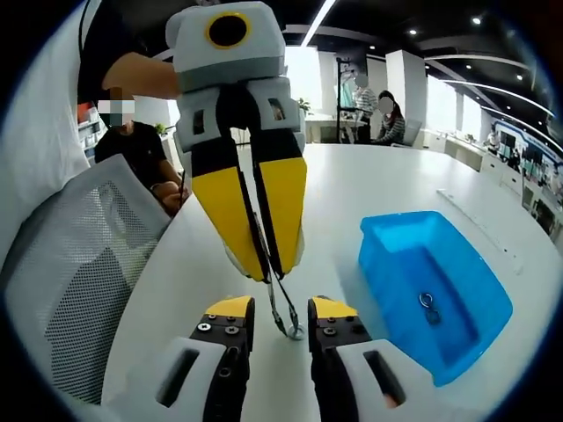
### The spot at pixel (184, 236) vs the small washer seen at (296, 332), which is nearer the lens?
small washer seen at (296, 332)

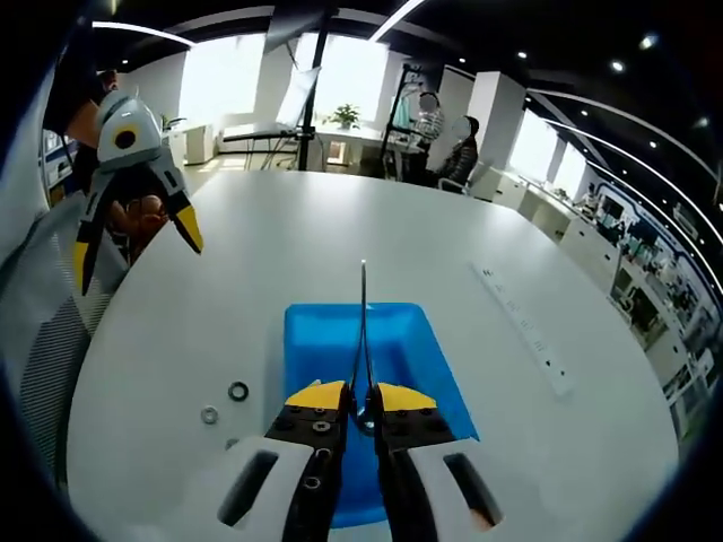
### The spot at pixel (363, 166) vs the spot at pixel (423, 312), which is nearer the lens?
spot at pixel (423, 312)

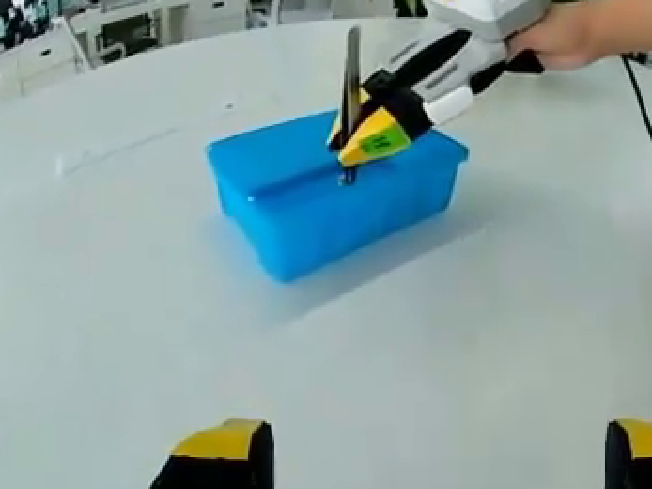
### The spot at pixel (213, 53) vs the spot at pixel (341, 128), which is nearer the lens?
spot at pixel (341, 128)

